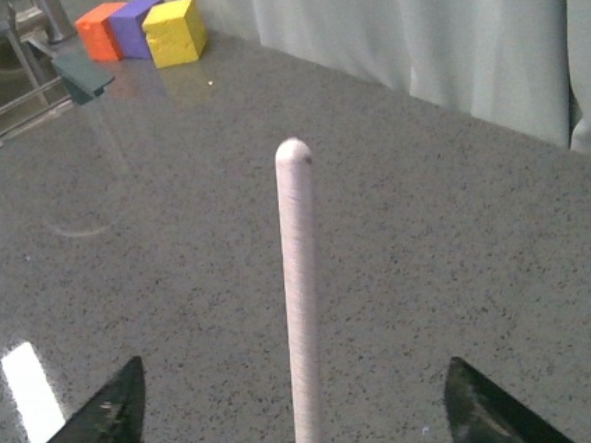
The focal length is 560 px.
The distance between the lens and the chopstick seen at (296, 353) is 0.136 m.
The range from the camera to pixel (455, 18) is 0.455 m.
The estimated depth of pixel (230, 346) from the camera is 0.354 m.
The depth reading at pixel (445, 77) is 0.496 m.
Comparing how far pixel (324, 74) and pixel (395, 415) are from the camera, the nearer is pixel (395, 415).
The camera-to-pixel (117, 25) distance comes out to 0.732 m.
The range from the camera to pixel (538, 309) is 0.328 m.
